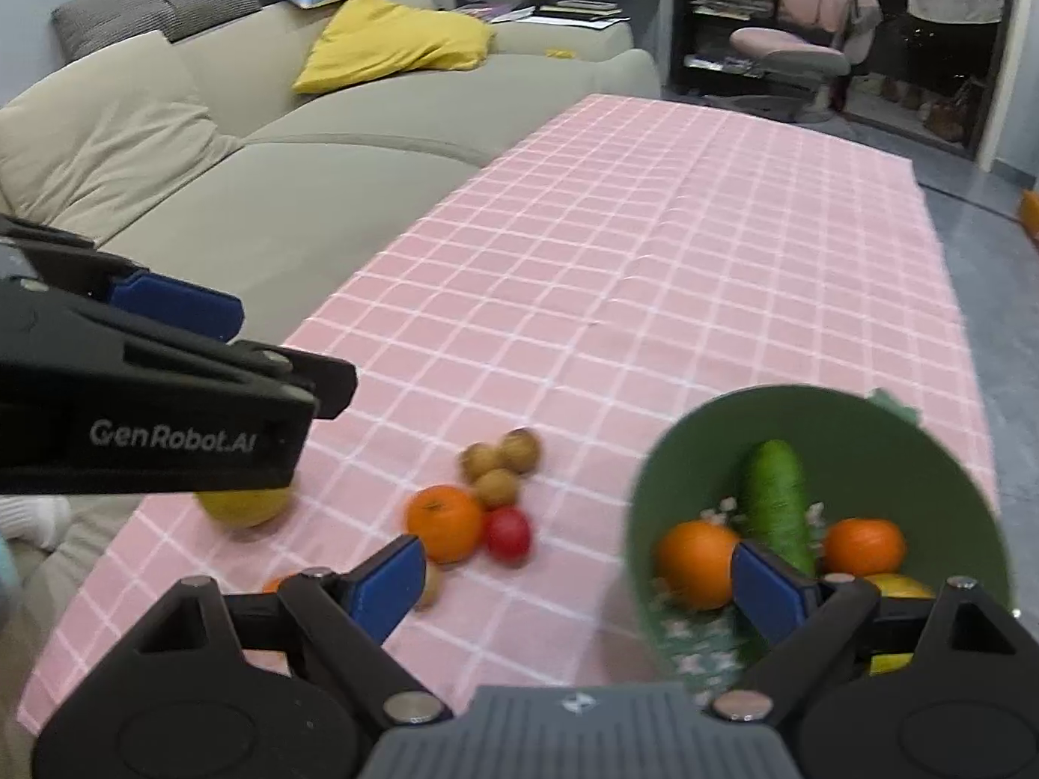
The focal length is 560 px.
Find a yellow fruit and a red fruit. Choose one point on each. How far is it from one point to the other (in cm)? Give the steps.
Yellow fruit: pixel (244, 506), depth ≈ 28.2 cm
Red fruit: pixel (509, 533), depth ≈ 29.4 cm
Offset across the image ≈ 15.8 cm
Depth offset = 29.4 - 28.2 = 1.2 cm
Straight-line distance = sqrt(offset across the image^2 + depth offset^2) = sqrt(15.8^2 + 1.2^2) = 15.8 cm
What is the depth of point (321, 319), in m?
0.458
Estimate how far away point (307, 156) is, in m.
0.753
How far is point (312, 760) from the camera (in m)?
0.044
